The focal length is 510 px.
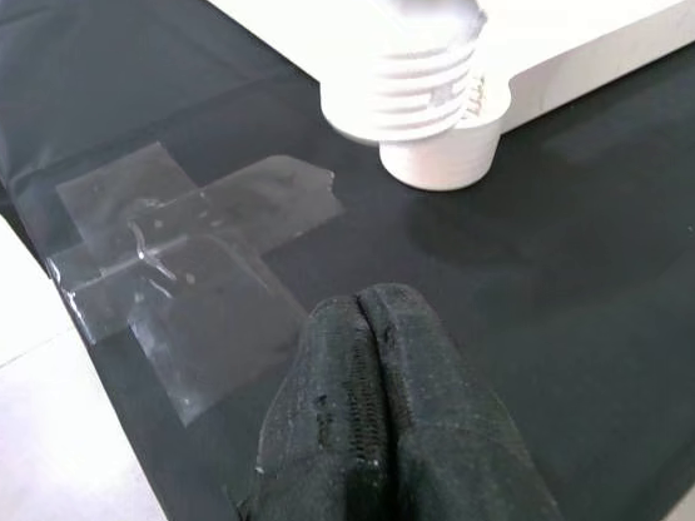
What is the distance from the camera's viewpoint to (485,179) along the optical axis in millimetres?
291

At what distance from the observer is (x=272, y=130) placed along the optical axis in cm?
33.4

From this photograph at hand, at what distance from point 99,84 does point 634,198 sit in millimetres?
372

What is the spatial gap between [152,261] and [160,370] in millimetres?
68

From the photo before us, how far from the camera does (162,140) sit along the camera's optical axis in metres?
0.334

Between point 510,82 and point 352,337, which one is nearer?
point 352,337

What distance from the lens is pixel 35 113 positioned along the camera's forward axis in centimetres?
36.5

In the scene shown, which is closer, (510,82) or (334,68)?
(334,68)

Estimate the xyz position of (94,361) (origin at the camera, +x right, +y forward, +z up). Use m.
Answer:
(-0.116, 0.231, -0.046)

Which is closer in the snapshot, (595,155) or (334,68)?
(334,68)

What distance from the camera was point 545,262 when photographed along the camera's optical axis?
10.02 inches

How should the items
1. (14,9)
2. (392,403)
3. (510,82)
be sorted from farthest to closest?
(14,9), (510,82), (392,403)

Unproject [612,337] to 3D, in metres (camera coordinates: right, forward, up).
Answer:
(0.116, 0.228, -0.034)

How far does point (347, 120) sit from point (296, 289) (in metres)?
0.096

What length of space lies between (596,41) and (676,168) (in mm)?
85

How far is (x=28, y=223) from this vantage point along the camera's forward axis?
0.294m

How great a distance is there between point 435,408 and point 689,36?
15.02 inches

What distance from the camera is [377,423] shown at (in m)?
0.063

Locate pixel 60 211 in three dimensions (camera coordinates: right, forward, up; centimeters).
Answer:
(-17.0, 29.7, 2.9)

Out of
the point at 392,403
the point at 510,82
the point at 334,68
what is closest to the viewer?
the point at 392,403

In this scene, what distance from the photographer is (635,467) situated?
19.4 centimetres

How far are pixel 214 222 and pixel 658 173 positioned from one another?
0.249m

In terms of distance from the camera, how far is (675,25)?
313 millimetres
